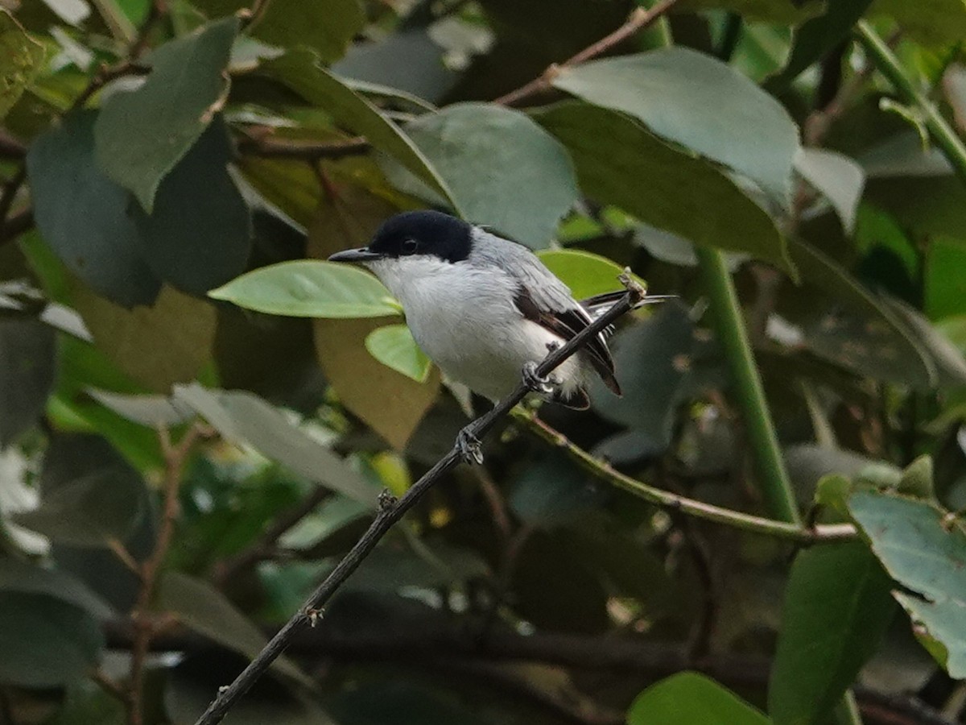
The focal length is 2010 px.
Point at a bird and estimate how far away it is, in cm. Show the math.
Location: (485, 308)
Edge pixels: (375, 236), (618, 392)
Apparent size = sqrt((618 - 375)^2 + (392 - 236)^2) = 289 px
True size ≈ 6.3 cm
Depth = focal length * true size / apparent size = 2010 * 6.3 / 289 = 43.8 cm
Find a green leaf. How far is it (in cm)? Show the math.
Location: (666, 182)
Edge pixels: (537, 112), (790, 263)
Apparent size = sqrt((790 - 537)^2 + (263 - 112)^2) = 295 px
True size ≈ 6.3 cm
Depth = focal length * true size / apparent size = 2010 * 6.3 / 295 = 42.9 cm
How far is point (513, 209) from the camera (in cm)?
41.1
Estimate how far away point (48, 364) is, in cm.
50.9
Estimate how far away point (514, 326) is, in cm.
42.8
